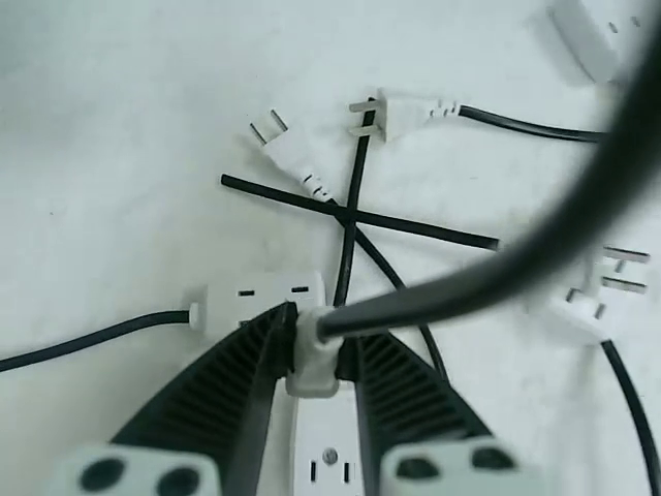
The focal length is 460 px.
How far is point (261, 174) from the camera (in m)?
0.219
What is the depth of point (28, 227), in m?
0.214
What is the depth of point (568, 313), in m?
0.193
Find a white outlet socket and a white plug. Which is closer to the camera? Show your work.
White outlet socket: pixel (328, 459), depth ≈ 17.5 cm
White plug: pixel (311, 362), depth ≈ 12.3 cm
Depths: 12.3 < 17.5
Closer: white plug
